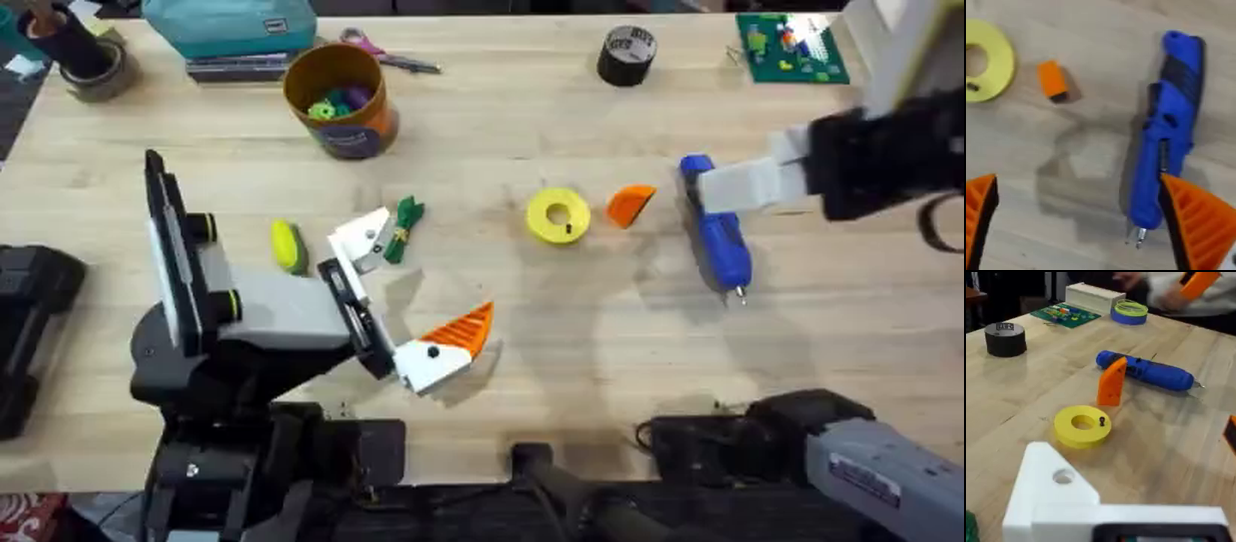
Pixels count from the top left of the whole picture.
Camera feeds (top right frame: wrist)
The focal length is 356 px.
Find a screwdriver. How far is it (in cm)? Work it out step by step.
Position in the image: (1167, 127)
Endpoints: (1138, 228), (1193, 36)
Size in the image = √((1193 - 1138)² + (228 - 36)²) = 200 px
Physical size ≈ 20.3 cm
Depth = focal length · physical size / size in the image = 356 · 20.3 / 200 = 36.1 cm
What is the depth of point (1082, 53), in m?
0.392
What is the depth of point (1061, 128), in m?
0.401
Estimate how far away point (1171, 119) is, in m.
0.361
